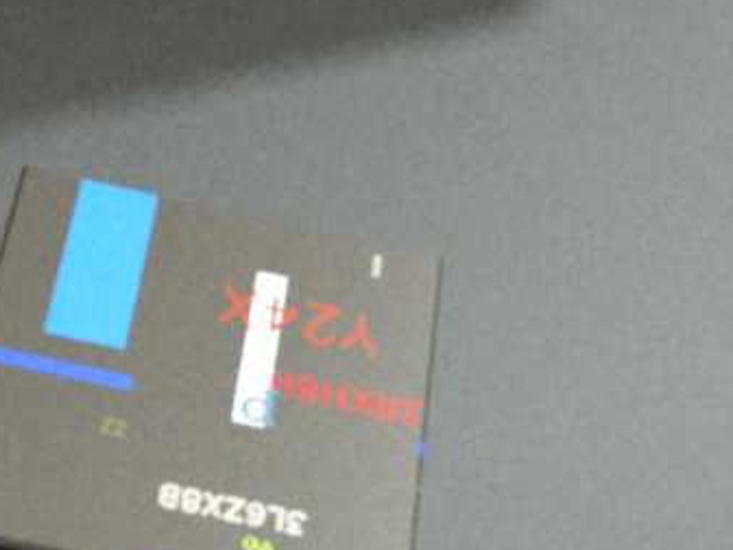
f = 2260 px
Comparing how far the spot at column 657, row 465 and the box at column 160, row 544 are from the camera, the farther is the spot at column 657, row 465.
The distance of the spot at column 657, row 465 from the box at column 160, row 544 is about 31.9 cm.
The photo places the spot at column 5, row 22 at a depth of 66.7 cm.
Comparing how far the spot at column 7, row 105 and the spot at column 116, row 300 are from the camera, the nearer is the spot at column 116, row 300.
